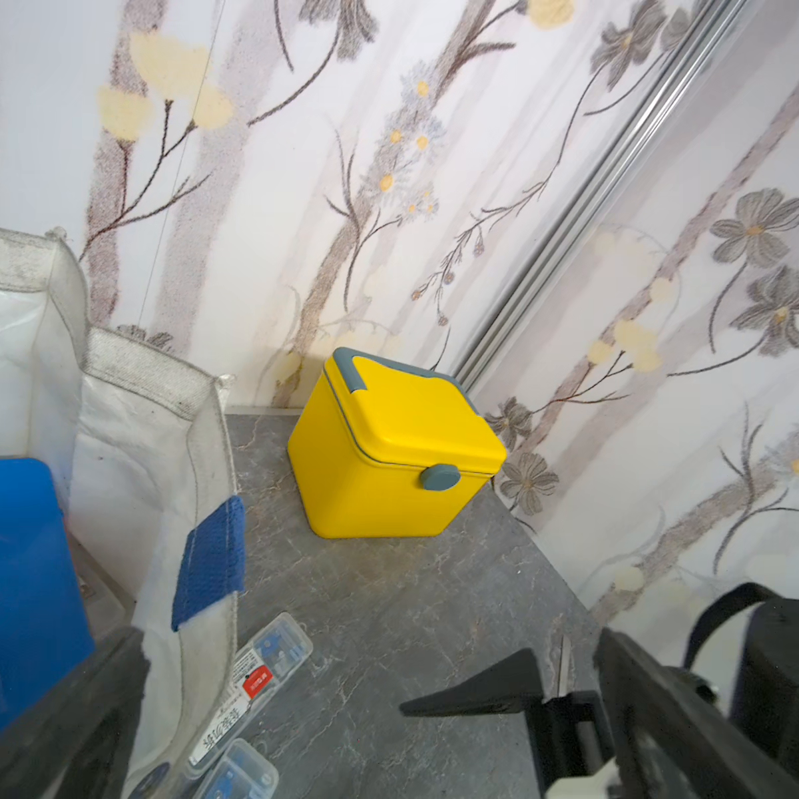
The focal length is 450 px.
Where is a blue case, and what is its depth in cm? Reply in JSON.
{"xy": [15, 580], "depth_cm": 24.0}
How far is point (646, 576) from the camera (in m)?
0.659
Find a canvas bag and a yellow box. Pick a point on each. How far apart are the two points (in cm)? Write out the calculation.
Canvas bag: at (2, 378), depth ~ 25.9 cm
Yellow box: at (392, 445), depth ~ 42.5 cm
Offset across the image ~ 24.1 cm
Depth offset = 42.5 - 25.9 = 16.6 cm
Total distance = sqrt(offset across the image**2 + depth offset**2) = sqrt(24.1**2 + 16.6**2) = 29.3 cm
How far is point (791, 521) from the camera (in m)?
0.554
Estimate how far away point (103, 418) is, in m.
0.238
